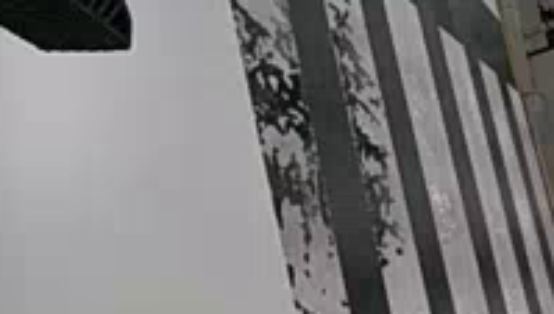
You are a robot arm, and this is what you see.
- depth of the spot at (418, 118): 331.7 centimeters
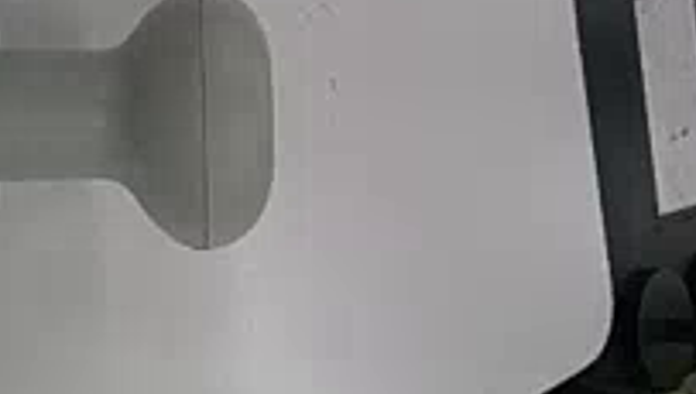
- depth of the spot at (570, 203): 47.3 centimeters
